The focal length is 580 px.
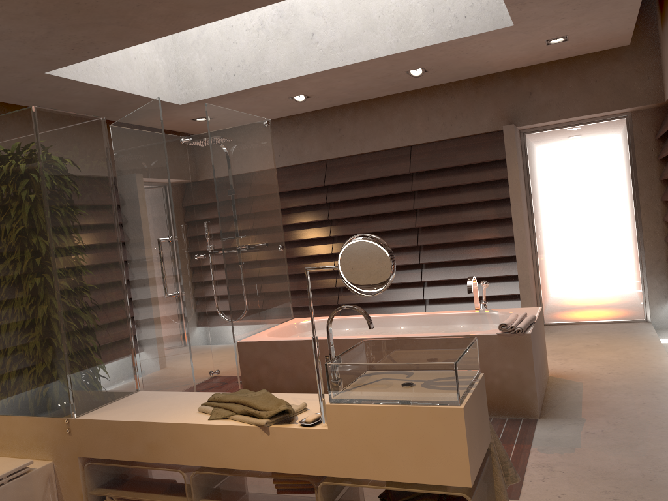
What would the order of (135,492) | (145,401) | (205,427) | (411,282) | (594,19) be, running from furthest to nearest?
(411,282), (594,19), (145,401), (135,492), (205,427)

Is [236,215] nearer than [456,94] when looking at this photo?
Yes

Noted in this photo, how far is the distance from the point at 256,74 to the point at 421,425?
3.94 meters

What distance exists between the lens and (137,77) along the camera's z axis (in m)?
4.78

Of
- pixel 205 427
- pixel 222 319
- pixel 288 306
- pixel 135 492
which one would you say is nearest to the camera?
pixel 205 427

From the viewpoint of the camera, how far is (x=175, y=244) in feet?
12.5

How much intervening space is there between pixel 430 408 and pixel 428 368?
0.11 m

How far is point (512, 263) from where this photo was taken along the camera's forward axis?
225 inches

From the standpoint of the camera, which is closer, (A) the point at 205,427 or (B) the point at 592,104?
(A) the point at 205,427

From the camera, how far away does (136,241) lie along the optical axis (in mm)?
4277

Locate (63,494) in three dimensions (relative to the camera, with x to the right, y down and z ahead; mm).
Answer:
(-1068, 962, 2284)

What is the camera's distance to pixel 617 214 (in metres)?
5.57

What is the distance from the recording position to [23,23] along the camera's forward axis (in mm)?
3101

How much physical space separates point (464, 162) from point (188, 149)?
2669 mm

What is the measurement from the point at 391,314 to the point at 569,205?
2433mm

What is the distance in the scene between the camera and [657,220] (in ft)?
17.8

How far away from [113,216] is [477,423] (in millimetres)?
1703

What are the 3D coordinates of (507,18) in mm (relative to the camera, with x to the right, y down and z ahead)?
(1227, -1636, 4082)

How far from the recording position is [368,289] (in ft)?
5.62

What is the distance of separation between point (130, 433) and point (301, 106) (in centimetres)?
438

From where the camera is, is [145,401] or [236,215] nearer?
[145,401]

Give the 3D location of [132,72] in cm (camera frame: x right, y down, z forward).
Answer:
(-165, -145, 473)

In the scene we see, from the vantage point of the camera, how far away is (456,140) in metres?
5.92
